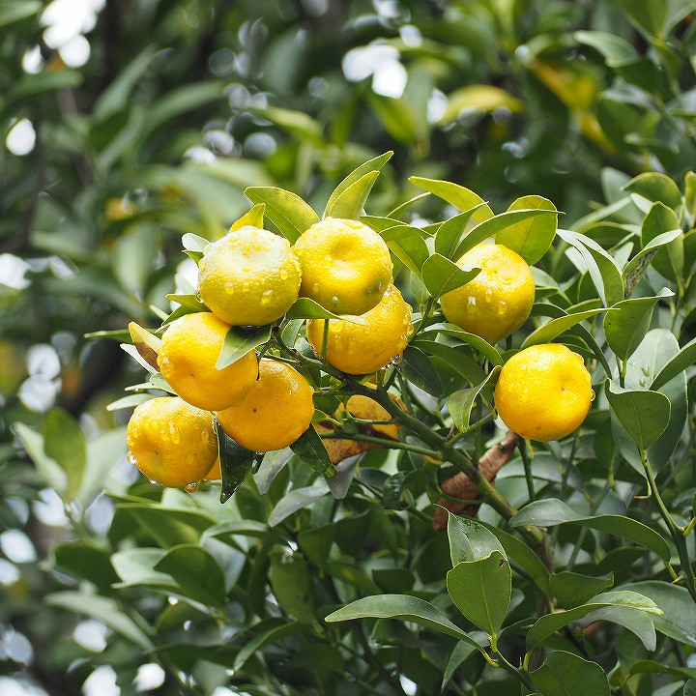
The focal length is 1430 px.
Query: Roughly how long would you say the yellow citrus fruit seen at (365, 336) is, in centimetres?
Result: I make the yellow citrus fruit seen at (365, 336) about 3 centimetres.
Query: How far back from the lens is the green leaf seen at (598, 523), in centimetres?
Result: The camera is 52 centimetres from the green leaf seen at (598, 523).
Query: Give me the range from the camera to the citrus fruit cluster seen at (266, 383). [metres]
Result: 0.48 metres.
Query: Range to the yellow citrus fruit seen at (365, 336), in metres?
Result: I'd say 0.48 metres.
